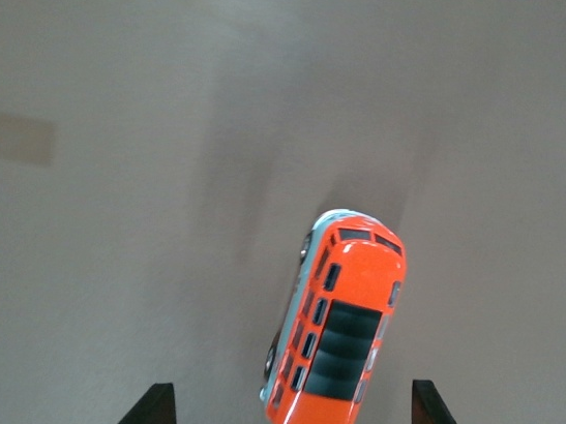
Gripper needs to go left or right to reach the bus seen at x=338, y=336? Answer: My answer: right.
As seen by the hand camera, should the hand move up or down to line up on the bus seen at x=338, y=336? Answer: Shift up, then it points at the bus seen at x=338, y=336.
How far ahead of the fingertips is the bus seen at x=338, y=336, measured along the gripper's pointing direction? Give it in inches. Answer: About 1.3 inches, forward only.
